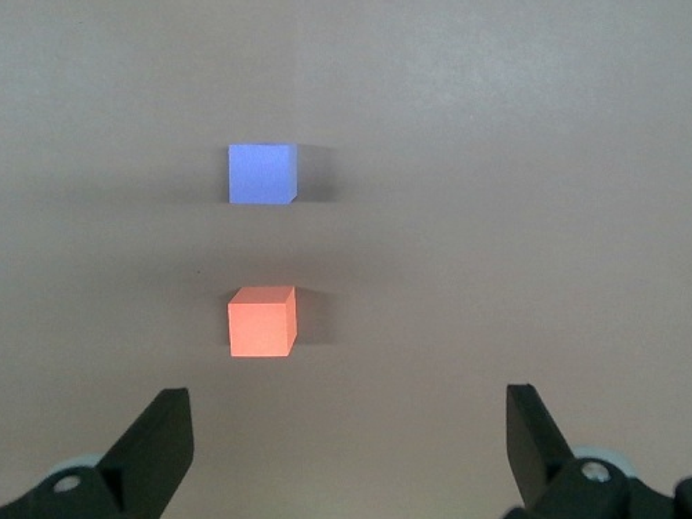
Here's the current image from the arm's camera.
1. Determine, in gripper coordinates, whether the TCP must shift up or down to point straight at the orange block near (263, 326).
down
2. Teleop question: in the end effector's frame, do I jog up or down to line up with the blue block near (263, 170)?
up
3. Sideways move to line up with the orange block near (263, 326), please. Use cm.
11.5cm left
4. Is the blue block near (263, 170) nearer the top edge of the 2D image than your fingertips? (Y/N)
Y
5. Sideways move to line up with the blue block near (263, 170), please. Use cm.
10.9cm left
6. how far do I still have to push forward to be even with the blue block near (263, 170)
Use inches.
15.2in
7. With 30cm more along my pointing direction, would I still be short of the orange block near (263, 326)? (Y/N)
Y
